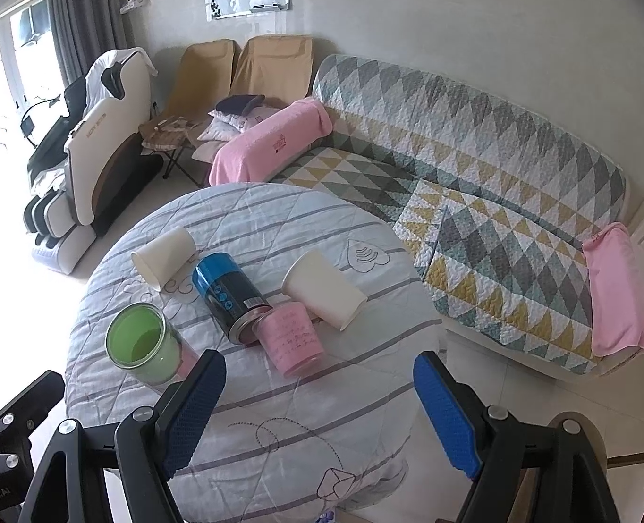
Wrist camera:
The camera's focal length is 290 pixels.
closer: the point at (x=456, y=230) or the point at (x=226, y=105) = The point at (x=456, y=230).
the point at (x=237, y=260) depth = 430 millimetres.
depth to the point at (x=320, y=289) = 334 millimetres.
the point at (x=557, y=351) depth = 732 millimetres.
range the point at (x=515, y=310) to the point at (x=226, y=105) = 1563 millimetres.
